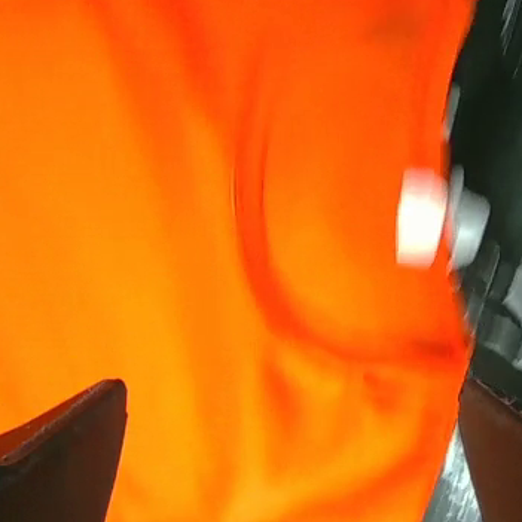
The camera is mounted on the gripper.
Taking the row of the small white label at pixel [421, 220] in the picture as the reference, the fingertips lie below it.
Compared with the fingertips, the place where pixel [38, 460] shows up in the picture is lower.
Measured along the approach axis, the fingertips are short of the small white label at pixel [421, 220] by 0.106 meters.
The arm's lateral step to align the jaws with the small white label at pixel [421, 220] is 0.054 meters right.
